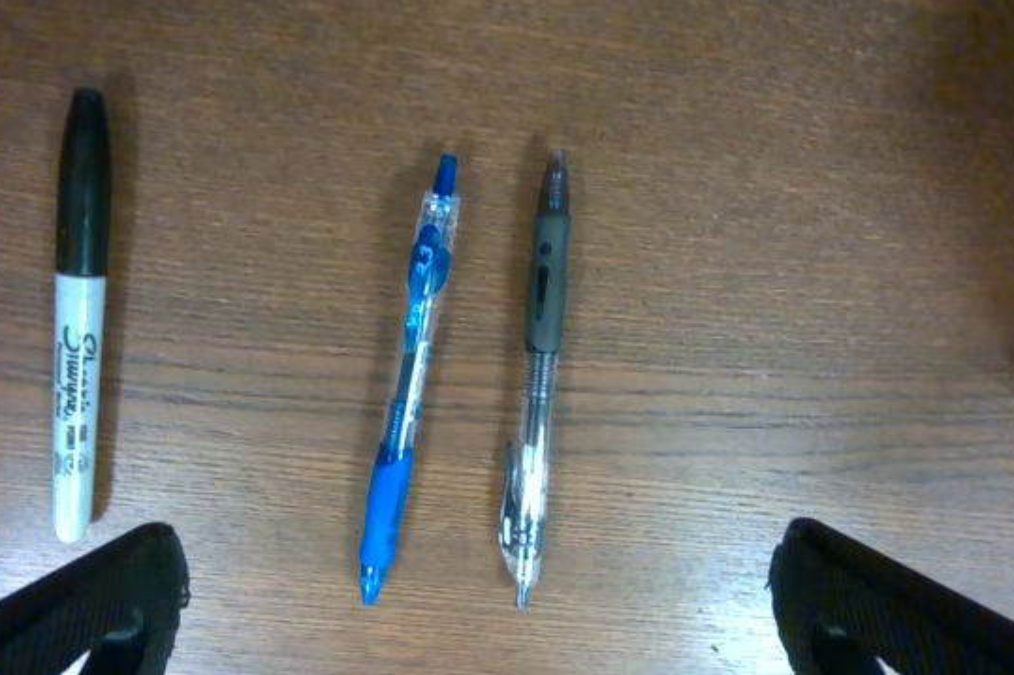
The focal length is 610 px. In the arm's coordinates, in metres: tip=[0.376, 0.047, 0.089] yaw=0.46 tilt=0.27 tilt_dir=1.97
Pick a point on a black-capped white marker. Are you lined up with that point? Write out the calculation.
Black-capped white marker: pixel (81, 222)
Going straight down, the gripper lands at: (478, 385)
Offset right in the picture ≈ -0.109 m
Offset up in the picture ≈ 0.050 m
Picture right, in the arm's axes = (cos(yaw), sin(yaw)) = (cos(0.46), sin(0.46)) = (0.896, 0.444)
Picture up, in the arm's axes = (-sin(yaw), cos(yaw)) = (-0.444, 0.896)
Move = offset right × picture right + offset up × picture up = -0.109 × (0.896, 0.444) + 0.050 × (-0.444, 0.896) = (-0.120, -0.004) m
Target = tip + move = (0.376, 0.047) + (-0.120, -0.004) = (0.256, 0.043) m
Length of the move = √((-0.120)² + (-0.004)²) = 0.120 m
Lined up (within 0.02 m)? 0.120 ≥ 0.02, so no
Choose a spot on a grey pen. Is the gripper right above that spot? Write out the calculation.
Grey pen: pixel (529, 452)
Going straight down, the gripper lands at: (478, 385)
Offset right in the picture ≈ 0.016 m
Offset up in the picture ≈ -0.020 m
Picture right, in the arm's axes = (cos(yaw), sin(yaw)) = (cos(0.46), sin(0.46)) = (0.896, 0.444)
Picture up, in the arm's axes = (-sin(yaw), cos(yaw)) = (-0.444, 0.896)
Move = offset right × picture right + offset up × picture up = 0.016 × (0.896, 0.444) + (-0.020) × (-0.444, 0.896) = (0.023, -0.011) m
Target = tip + move = (0.376, 0.047) + (0.023, -0.011) = (0.399, 0.036) m
Length of the move = √(0.023² + (-0.011)²) = 0.025 m
Lined up (within 0.02 m)? 0.025 ≥ 0.02, so no
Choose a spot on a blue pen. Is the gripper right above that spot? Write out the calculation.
Blue pen: pixel (429, 269)
Going straight down, the gripper lands at: (478, 385)
Offset right in the picture ≈ -0.014 m
Offset up in the picture ≈ 0.037 m
Picture right, in the arm's axes = (cos(yaw), sin(yaw)) = (cos(0.46), sin(0.46)) = (0.896, 0.444)
Picture up, in the arm's axes = (-sin(yaw), cos(yaw)) = (-0.444, 0.896)
Move = offset right × picture right + offset up × picture up = -0.014 × (0.896, 0.444) + 0.037 × (-0.444, 0.896) = (-0.029, 0.027) m
Target = tip + move = (0.376, 0.047) + (-0.029, 0.027) = (0.347, 0.074) m
Length of the move = √((-0.029)² + 0.027²) = 0.040 m
Lined up (within 0.02 m)? 0.040 ≥ 0.02, so no
